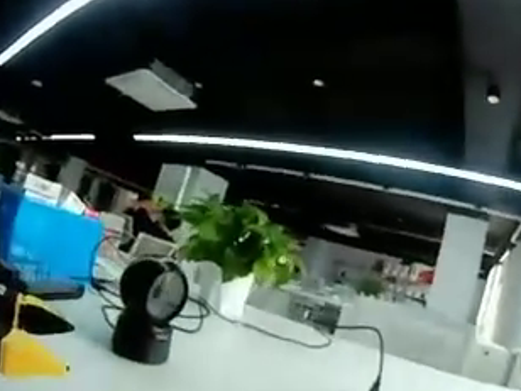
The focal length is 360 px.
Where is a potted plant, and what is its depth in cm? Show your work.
Location: (234, 237)
Edge pixels: (200, 200), (261, 281)
Apparent span = √((261 − 200)² + (281 − 200)²) = 101 px
Actual span ≈ 26.8 cm
Depth = focal length × actual span ÷ apparent span = 360 × 26.8 ÷ 101 = 95.5 cm
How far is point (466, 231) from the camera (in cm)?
518.7
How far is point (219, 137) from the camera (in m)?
4.645
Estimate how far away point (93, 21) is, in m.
2.818
